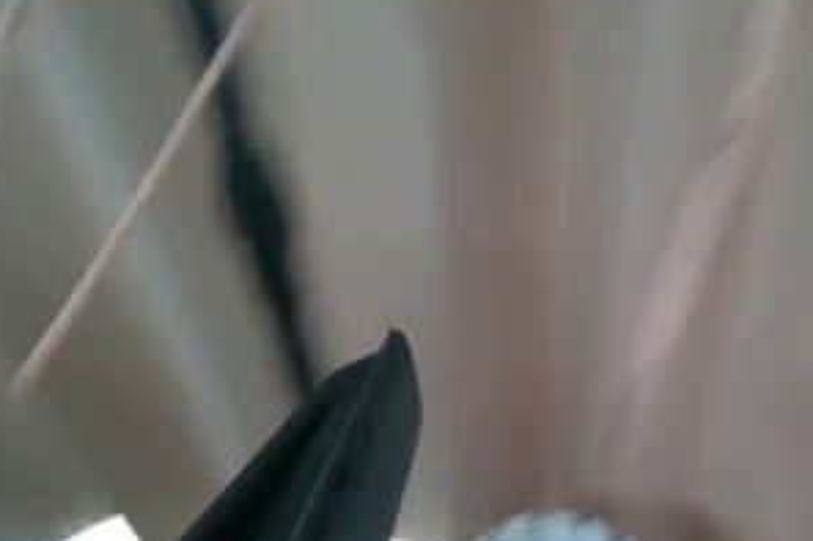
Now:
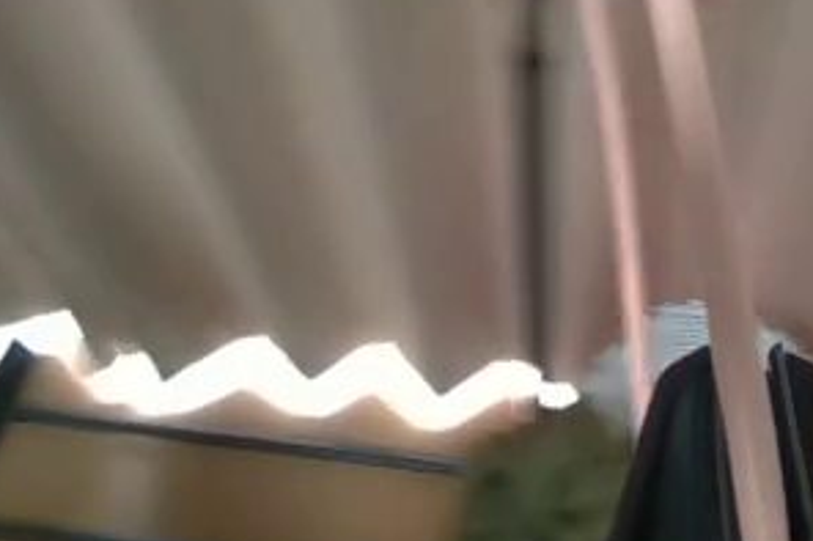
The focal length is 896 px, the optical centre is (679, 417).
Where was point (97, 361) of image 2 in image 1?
out of view
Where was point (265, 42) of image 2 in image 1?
[82, 243]
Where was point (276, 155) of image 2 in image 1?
[110, 350]
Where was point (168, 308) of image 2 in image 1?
[10, 497]
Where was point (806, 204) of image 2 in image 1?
[692, 395]
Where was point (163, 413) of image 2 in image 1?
out of view
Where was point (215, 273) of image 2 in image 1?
[59, 462]
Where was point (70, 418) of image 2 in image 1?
out of view
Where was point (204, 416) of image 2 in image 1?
out of view
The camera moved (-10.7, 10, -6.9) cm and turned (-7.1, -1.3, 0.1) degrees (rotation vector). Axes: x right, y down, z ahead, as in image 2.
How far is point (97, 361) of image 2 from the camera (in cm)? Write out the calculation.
In image 1: out of view, so can't triangulate
Estimated depth ≈ 114.0 cm
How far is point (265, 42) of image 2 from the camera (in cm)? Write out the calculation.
In image 1: (82, 243)
Lens distortion: small
Corrected for the turn = (82, 243) rotated by (7.1, 1.3, -0.1) degrees = (92, 129)
Disparity in x = 92 - 265 = -173 px
Pixels from centre = 92 - 679 = -587 px
Depth = (focal length × move right - pixels from centre × move ahead) / disparity = (896 × (-10.7) - (-587) × (-6.9)) / (-173) = (-9587.2 - 4050.3) / (-173) = -13637.5 / (-173) = 78.8 cm
